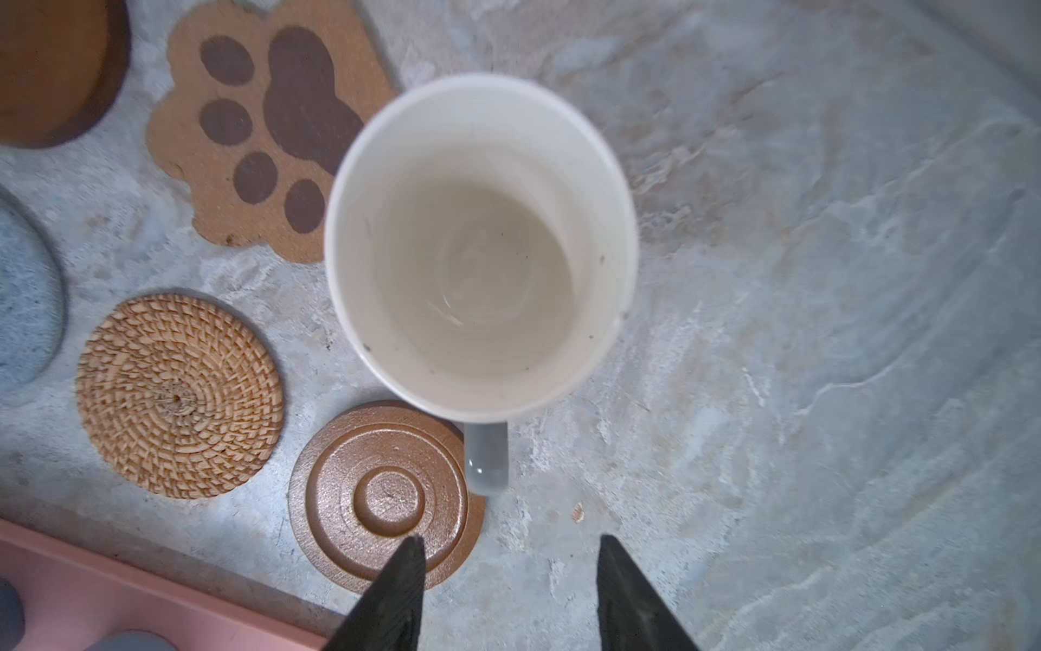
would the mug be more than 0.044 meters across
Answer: Yes.
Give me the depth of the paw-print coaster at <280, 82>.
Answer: 0.178 meters.
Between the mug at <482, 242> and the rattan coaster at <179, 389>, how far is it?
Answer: 0.180 meters.
